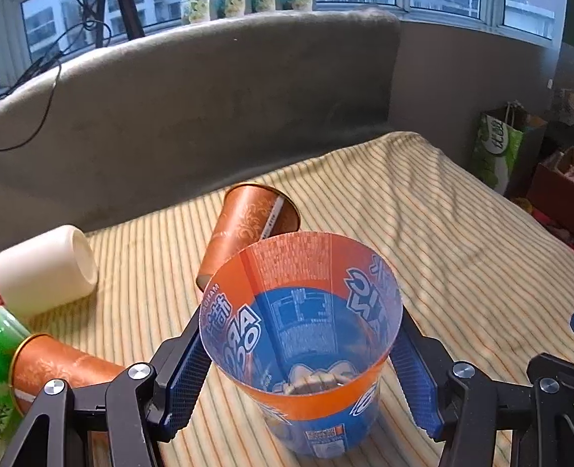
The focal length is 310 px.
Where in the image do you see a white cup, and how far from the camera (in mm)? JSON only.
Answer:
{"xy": [46, 271], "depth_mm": 215}

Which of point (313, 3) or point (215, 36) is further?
point (313, 3)

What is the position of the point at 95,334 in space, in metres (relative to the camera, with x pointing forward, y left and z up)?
(0.227, 0.169, -0.089)

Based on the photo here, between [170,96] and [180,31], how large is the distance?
0.272ft

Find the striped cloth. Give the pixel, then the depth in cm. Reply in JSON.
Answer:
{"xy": [460, 256], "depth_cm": 25.7}

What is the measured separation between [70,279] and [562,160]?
88.0 cm

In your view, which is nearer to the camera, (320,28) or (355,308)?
(355,308)

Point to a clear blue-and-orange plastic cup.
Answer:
[308, 338]

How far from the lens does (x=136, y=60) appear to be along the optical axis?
29.1 centimetres

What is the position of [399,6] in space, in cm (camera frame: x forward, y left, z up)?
(106.7, -49.0, 101.9)

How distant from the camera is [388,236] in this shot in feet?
0.938

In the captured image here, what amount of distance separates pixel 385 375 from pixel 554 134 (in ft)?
2.805

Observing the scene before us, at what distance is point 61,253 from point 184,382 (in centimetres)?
22.2

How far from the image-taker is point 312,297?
0.127 metres

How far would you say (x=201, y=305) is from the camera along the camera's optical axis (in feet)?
0.327

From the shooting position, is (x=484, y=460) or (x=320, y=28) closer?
(x=484, y=460)

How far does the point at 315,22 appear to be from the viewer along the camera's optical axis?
1.128ft

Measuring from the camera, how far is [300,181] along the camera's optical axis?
364mm

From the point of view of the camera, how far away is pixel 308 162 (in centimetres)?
37.5

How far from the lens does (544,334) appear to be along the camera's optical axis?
0.180 meters
